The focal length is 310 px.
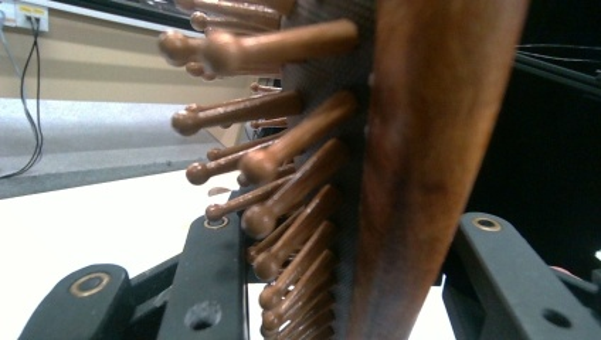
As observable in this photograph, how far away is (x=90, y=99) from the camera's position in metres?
1.316

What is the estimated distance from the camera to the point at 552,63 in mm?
977

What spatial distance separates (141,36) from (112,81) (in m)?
0.233

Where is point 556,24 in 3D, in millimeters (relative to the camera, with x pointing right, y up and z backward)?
(815, 464, -974)

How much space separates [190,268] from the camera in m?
0.061

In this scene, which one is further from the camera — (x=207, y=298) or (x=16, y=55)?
(x=16, y=55)

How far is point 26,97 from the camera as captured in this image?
1171 millimetres

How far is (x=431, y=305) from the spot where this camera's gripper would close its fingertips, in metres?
0.382

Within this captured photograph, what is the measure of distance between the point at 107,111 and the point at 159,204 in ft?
4.790

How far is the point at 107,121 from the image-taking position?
5.270ft

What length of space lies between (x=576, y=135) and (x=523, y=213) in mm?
297

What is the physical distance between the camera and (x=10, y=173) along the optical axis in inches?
49.30

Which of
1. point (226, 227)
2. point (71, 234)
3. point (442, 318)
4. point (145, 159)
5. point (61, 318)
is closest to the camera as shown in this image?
point (61, 318)

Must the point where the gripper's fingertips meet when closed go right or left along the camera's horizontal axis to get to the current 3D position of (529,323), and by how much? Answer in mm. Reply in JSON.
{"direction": "right", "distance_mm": 27}

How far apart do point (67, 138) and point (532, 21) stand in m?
2.018

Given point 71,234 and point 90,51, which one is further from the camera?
point 90,51

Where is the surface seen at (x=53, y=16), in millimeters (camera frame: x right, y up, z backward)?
(-892, 555, -1101)

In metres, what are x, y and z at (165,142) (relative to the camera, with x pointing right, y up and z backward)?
(-0.826, 0.170, -1.871)

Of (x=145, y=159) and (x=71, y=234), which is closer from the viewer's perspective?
(x=71, y=234)

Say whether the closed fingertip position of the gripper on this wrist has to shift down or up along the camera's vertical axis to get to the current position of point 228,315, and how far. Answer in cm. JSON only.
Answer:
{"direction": "down", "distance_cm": 2.2}

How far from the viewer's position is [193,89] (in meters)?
1.595

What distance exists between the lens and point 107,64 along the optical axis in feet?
4.218

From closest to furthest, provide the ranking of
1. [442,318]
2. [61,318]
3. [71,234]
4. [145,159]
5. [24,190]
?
[61,318] → [71,234] → [442,318] → [24,190] → [145,159]

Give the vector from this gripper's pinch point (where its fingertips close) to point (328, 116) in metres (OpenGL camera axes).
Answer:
(-0.005, 0.011, 0.059)

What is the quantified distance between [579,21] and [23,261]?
139.8 cm

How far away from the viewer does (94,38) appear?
3.974 feet

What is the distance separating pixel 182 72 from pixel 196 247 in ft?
5.328
